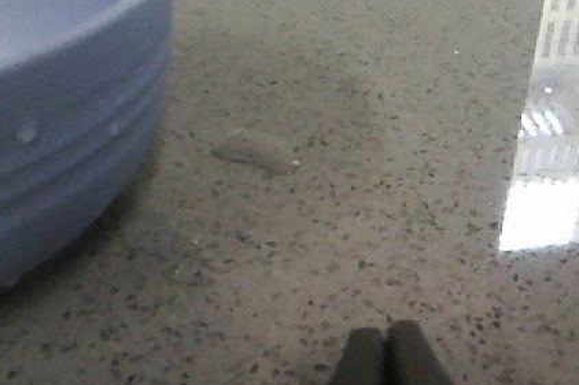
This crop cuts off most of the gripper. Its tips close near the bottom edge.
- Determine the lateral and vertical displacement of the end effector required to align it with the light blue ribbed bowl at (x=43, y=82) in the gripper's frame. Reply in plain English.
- The alignment correction needed for the light blue ribbed bowl at (x=43, y=82) in gripper coordinates is 6.6 centimeters to the left and 4.5 centimeters up.
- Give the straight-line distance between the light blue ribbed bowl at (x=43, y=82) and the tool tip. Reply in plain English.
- Around 8.5 centimeters to the light blue ribbed bowl at (x=43, y=82).
